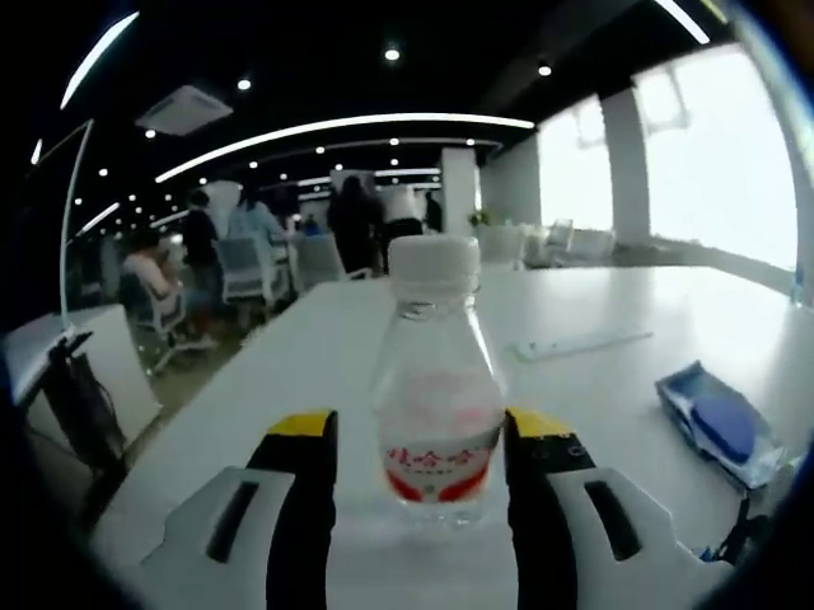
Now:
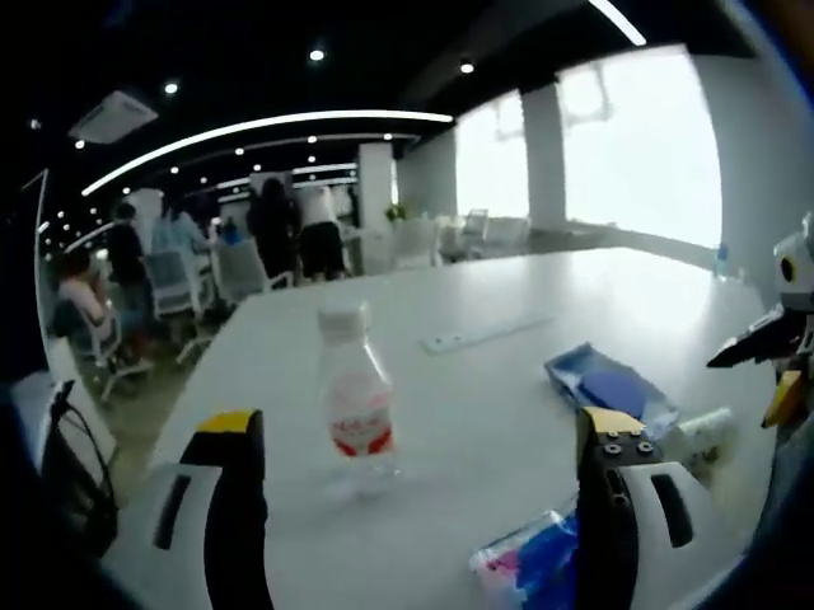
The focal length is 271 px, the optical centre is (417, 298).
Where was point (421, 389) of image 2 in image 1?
[512, 403]
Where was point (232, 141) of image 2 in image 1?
[312, 140]
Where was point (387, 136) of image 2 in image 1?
[469, 142]
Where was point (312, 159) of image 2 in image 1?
[394, 162]
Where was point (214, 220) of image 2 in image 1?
[294, 216]
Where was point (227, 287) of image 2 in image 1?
[302, 279]
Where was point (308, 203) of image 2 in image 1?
[390, 202]
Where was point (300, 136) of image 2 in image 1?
[382, 138]
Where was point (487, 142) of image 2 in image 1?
[569, 150]
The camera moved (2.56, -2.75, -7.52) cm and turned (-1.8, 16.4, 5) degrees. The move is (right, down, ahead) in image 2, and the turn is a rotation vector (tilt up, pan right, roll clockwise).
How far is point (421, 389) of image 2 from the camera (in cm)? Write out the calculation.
Match in image 1: (512, 403)
Lens distortion: too large to triangulate
Depth: about 35.0 cm
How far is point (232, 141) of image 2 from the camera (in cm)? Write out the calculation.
Match in image 1: (312, 140)
Lens distortion: too large to triangulate
Depth: about 330.7 cm
